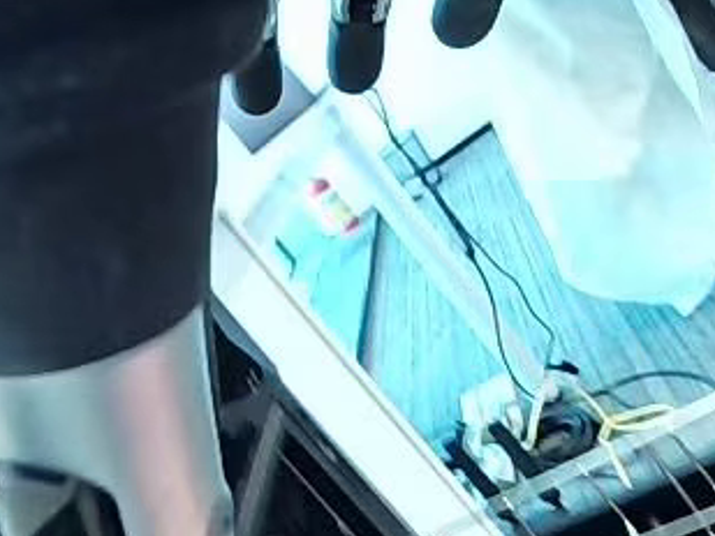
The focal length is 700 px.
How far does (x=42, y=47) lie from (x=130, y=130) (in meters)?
0.01

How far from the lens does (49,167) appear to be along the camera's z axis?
0.186 feet

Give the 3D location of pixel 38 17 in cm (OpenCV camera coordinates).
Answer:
(-2.4, -1.9, 4.9)

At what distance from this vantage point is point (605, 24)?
92.7 cm

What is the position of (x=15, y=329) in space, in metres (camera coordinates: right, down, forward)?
(-0.034, 0.006, 0.064)

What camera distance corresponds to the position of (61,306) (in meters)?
0.06

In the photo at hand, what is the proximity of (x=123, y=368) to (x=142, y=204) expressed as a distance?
0.75 inches

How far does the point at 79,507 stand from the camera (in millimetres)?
76

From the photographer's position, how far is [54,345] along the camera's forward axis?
0.219 ft

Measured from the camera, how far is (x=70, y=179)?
58 millimetres

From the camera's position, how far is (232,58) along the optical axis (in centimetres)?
6.3

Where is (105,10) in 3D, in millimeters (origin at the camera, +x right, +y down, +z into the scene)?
(-20, -20, 52)

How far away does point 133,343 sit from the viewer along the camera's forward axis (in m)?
0.07

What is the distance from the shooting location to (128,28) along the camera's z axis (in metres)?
0.05
